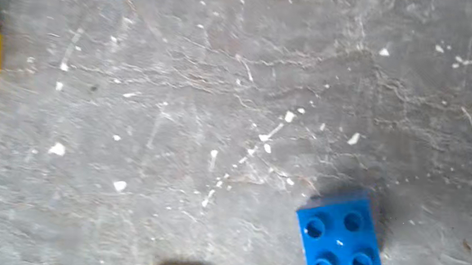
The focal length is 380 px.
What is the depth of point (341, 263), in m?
0.16
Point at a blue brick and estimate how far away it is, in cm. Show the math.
Location: (337, 218)
Edges: (303, 247), (375, 234)
Span in pixels = sqrt((375 - 303)^2 + (247 - 234)^2) = 73 px
Actual span: about 3.2 cm
Depth = focal length * actual span / span in pixels = 380 * 3.2 / 73 = 16.7 cm
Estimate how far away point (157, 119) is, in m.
0.23
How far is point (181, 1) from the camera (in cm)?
23.4
